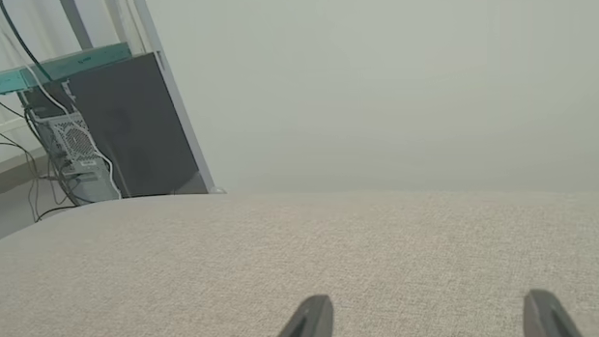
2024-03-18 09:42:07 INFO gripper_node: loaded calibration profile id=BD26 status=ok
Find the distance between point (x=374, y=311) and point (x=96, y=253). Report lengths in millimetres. Around 350 mm.
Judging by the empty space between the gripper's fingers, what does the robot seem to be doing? Hovering over a bare surface, holding nothing
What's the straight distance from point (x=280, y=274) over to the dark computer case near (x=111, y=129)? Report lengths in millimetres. 1131 mm
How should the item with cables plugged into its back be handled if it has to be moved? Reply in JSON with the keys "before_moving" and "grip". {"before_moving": "power it down and unplug the cables", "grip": "support it firmly from both sides and keep it level"}
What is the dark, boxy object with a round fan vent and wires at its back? A desktop computer tower
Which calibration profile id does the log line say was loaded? BD26
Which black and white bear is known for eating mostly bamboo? The giant panda
